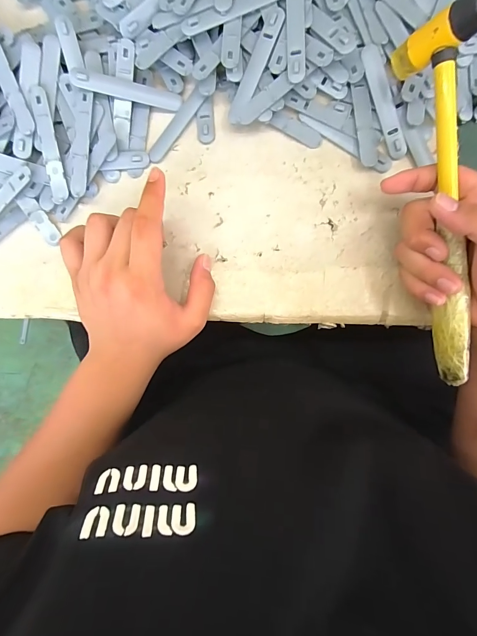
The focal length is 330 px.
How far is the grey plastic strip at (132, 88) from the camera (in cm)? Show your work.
Endpoints: (68, 74), (181, 103)
Real span ≈ 10.4 cm
Span in the image = √((181 − 68)² + (103 − 74)²) = 117 px
Depth = focal length × real span ÷ span in the image = 330 × 10.4 ÷ 117 = 29.3 cm
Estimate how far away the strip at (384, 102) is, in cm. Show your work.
Endpoints: (368, 44), (398, 159)
Real span ≈ 10.4 cm
Span in the image = √((398 − 368)² + (159 − 44)²) = 119 px
Depth = focal length × real span ÷ span in the image = 330 × 10.4 ÷ 119 = 28.8 cm
